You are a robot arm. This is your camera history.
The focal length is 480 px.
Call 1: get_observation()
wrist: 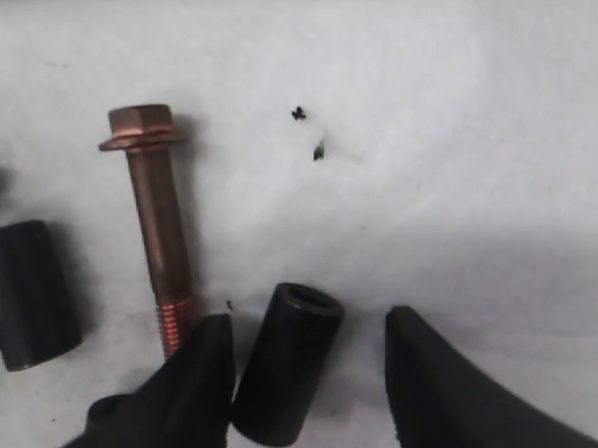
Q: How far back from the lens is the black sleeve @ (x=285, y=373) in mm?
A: 112 millimetres
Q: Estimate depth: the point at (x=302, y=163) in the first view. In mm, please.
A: 124 millimetres
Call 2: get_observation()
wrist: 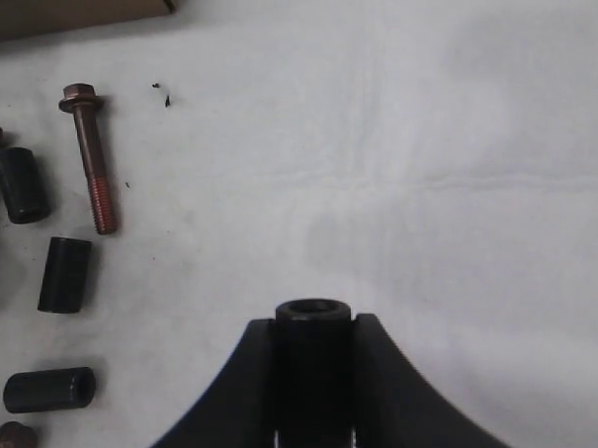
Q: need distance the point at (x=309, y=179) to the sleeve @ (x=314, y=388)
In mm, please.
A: 138 millimetres
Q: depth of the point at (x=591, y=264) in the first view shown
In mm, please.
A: 117 millimetres
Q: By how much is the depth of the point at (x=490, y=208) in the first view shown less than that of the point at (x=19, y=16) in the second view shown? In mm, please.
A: 118 millimetres
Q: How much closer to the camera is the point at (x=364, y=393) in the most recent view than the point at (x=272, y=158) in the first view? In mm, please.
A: 32 millimetres
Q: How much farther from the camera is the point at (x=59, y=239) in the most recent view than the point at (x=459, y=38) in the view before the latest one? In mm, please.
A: 110 millimetres
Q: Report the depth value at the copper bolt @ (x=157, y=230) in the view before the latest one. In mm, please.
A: 120 millimetres
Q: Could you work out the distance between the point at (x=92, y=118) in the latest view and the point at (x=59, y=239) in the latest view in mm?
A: 61 millimetres
